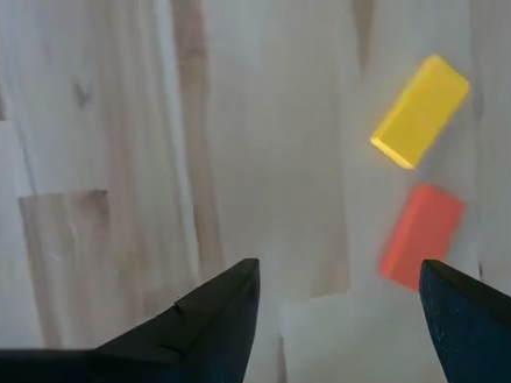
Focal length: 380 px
Operator: Should the red block located at (x=421, y=239) go down or up in the frame in order to reach the yellow block located at (x=430, y=99)?
Robot: up
Operator: After a forward step of 30 cm, would the gripper's fingertips sit beyond the red block located at (x=421, y=239)?
Robot: Yes.
Operator: which way should the gripper go, right or left, to give the yellow block located at (x=430, y=99) more room?
Robot: left
Operator: gripper needs to line up with the red block located at (x=421, y=239). which way should it move sideways, left or right?
Robot: right
